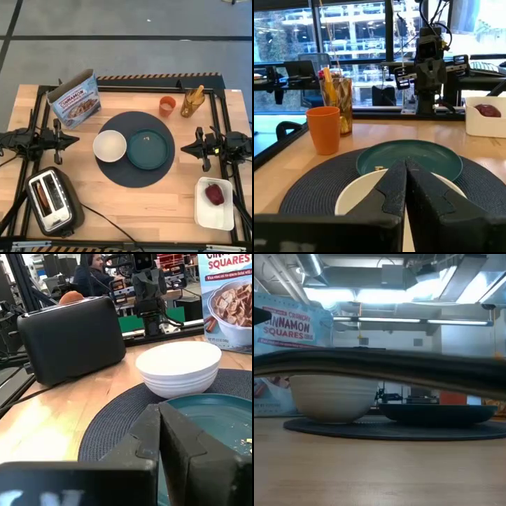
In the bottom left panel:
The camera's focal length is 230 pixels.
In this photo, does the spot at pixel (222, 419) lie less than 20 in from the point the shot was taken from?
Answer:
yes
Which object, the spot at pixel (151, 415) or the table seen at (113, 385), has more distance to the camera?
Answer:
the table seen at (113, 385)
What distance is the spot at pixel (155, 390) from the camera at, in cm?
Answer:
approx. 40.4 cm
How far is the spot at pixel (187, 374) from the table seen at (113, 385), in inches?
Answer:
approx. 8.8 in
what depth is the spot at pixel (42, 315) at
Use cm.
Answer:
approx. 51.8 cm
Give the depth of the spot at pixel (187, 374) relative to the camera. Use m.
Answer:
approx. 0.336 m
